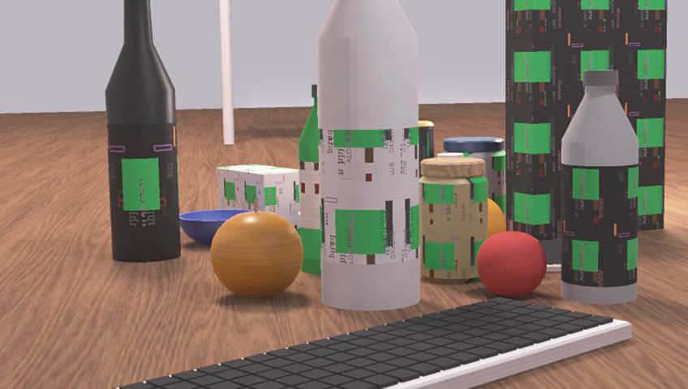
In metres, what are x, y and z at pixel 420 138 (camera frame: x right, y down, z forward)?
(0.098, -0.071, 1.423)

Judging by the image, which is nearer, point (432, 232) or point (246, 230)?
point (246, 230)

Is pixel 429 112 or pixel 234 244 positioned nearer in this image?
pixel 234 244

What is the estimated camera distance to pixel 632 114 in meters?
1.347

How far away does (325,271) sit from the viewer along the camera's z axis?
3.206 ft

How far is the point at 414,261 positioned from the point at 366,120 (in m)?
0.133

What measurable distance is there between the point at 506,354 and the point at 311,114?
44.4 centimetres

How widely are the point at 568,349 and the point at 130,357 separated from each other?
315 mm

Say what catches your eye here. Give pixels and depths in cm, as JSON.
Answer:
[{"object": "bottle", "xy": [599, 198], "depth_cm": 95.4}, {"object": "keyboard", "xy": [418, 352], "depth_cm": 75.2}]

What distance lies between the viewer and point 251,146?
294.2 centimetres

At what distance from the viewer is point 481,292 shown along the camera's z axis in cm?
102.4

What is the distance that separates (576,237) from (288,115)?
12.415 feet

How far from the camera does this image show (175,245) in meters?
1.235

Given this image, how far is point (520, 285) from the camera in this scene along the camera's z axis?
98.0cm

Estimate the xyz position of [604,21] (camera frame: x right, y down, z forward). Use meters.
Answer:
(0.306, -0.204, 1.317)

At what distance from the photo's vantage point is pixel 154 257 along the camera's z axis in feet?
3.989

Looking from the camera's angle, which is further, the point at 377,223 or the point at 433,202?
the point at 433,202

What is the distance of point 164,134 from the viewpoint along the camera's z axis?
3.970ft
